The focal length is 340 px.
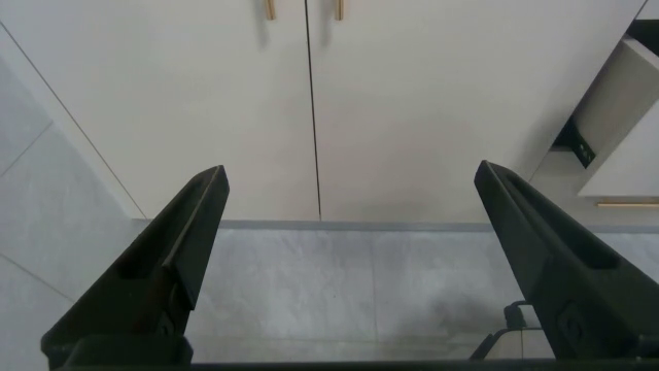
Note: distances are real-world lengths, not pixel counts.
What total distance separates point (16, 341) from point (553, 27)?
841mm

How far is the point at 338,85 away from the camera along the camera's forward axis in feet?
1.58

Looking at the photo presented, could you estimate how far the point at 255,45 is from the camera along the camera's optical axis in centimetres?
43.8

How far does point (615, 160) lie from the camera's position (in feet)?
1.52

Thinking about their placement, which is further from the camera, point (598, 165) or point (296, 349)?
point (296, 349)

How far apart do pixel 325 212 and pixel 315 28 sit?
37.9cm

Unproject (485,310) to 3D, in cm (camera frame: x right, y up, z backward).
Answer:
(32.8, -25.6, -70.0)

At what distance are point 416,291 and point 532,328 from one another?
0.27 metres

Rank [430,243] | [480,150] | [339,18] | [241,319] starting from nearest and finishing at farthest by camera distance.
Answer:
[339,18] < [480,150] < [241,319] < [430,243]

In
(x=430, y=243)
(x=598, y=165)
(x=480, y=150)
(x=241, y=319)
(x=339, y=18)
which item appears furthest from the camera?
(x=430, y=243)

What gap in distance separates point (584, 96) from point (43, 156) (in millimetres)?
837

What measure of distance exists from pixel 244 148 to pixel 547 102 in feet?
1.57

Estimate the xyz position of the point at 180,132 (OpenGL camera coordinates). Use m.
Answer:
(-0.239, 0.090, -0.546)

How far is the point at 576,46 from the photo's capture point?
0.44m

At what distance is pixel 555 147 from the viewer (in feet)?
1.86

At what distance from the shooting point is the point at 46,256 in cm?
52.2

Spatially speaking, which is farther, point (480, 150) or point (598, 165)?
point (480, 150)

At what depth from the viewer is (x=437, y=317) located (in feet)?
2.26

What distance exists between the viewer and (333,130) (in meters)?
0.54

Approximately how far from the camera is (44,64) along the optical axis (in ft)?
1.50

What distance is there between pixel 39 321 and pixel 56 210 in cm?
16.9

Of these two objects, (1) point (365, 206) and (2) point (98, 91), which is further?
(1) point (365, 206)

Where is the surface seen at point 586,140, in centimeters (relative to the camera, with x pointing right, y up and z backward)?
(39.7, 7.2, -51.4)
